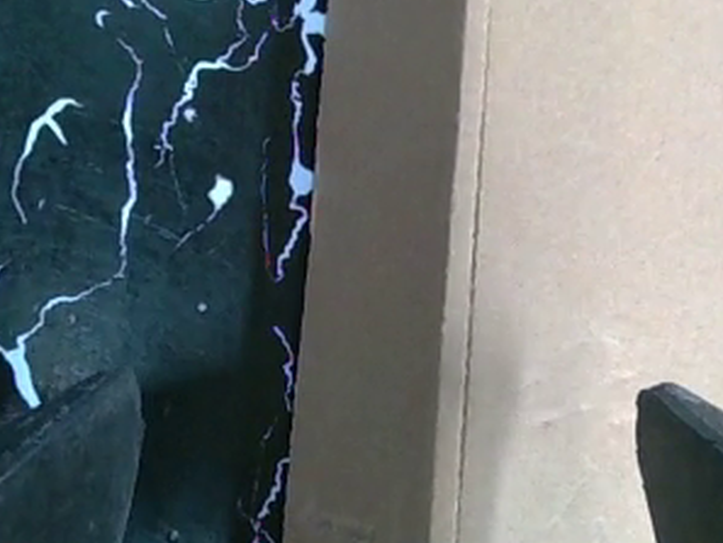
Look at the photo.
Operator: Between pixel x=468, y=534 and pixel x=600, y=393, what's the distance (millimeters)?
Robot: 40mm
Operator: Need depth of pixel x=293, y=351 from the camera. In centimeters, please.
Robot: 21.9cm
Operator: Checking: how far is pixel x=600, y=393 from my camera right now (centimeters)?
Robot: 18.3cm
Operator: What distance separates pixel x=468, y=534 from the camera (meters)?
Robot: 0.166m
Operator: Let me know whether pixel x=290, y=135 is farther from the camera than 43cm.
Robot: no
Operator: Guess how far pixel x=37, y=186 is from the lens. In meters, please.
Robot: 0.194m
